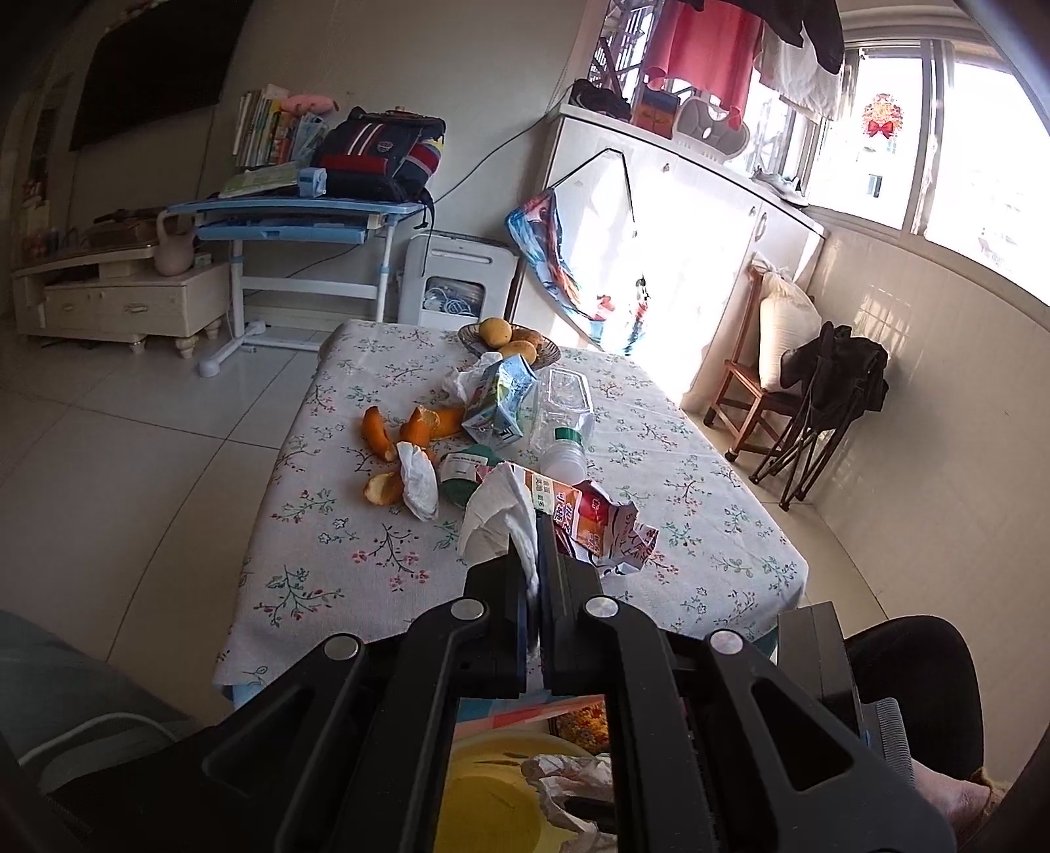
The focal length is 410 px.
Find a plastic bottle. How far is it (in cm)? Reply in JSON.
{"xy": [563, 460], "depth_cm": 32.9}
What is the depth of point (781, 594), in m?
0.292
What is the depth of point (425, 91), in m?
1.025
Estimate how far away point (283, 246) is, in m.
1.229
